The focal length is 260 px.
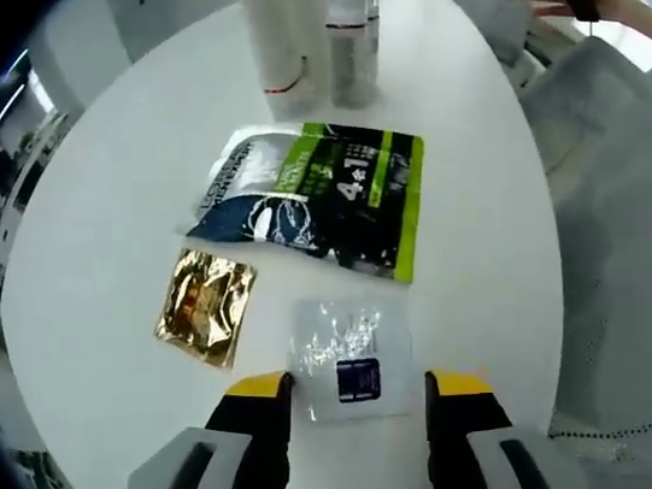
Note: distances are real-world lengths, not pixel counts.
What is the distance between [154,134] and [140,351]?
0.246 meters

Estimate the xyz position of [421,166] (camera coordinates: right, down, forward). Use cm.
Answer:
(6.7, -5.7, 16.9)

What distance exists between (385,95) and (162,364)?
0.286 m

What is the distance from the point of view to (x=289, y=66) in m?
0.163

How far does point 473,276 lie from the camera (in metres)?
0.132

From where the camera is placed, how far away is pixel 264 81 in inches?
6.62

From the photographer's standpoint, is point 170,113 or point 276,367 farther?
point 170,113

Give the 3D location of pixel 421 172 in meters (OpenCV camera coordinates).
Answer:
(0.066, -0.052, 0.166)

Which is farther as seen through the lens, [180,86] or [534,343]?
[180,86]

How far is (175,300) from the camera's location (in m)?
0.145

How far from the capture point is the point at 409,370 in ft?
0.378

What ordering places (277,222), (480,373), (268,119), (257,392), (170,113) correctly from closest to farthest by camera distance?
(257,392) < (480,373) < (277,222) < (268,119) < (170,113)

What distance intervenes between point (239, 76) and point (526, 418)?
43.9 cm

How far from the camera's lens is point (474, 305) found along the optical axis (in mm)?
125

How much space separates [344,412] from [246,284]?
90mm

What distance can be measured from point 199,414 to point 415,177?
20.7 cm

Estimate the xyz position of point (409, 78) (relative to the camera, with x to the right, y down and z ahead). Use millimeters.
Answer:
(85, -185, 227)

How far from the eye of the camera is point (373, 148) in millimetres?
175

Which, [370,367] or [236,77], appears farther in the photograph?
[236,77]

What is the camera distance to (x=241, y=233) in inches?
6.13

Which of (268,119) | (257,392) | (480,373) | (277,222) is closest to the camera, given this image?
(257,392)

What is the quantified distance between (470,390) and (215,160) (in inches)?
9.03

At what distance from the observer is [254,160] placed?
0.182 metres
